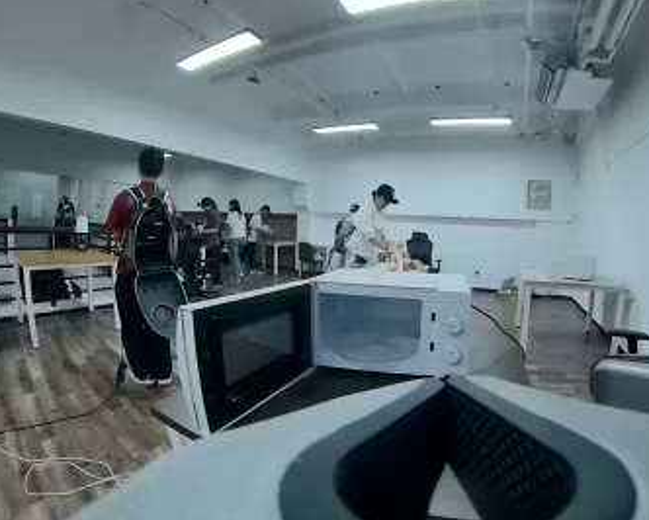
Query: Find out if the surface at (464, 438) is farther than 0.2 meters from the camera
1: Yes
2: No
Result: 2: No
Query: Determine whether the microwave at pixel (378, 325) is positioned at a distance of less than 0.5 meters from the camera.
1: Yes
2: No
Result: 2: No
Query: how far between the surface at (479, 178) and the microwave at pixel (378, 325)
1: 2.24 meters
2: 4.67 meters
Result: 2: 4.67 meters
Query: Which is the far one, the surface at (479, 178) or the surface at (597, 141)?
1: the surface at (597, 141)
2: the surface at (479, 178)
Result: 2: the surface at (479, 178)
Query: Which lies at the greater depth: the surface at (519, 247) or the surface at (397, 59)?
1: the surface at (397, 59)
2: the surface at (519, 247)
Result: 2: the surface at (519, 247)
